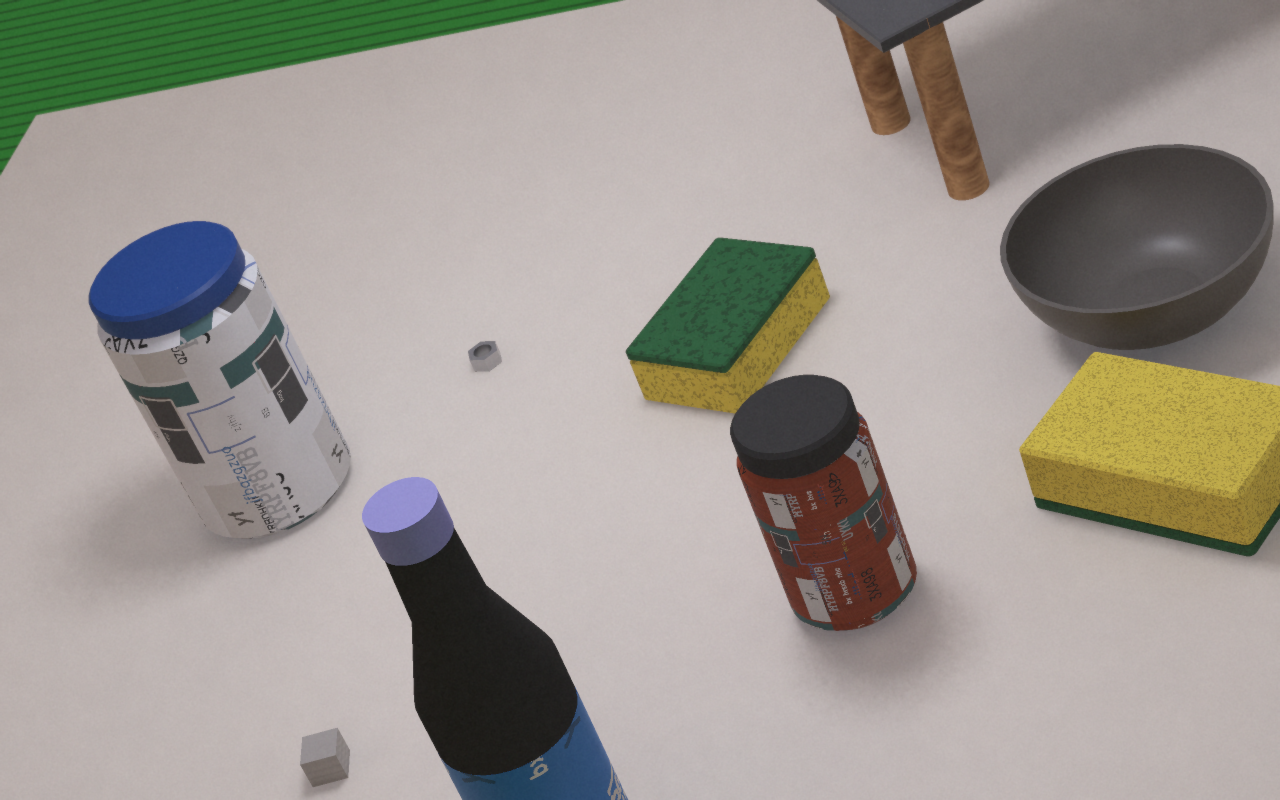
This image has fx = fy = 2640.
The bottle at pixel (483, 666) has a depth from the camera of 100 centimeters.
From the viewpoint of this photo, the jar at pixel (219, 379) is 132 centimeters away.
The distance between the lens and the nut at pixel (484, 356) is 143 centimeters.
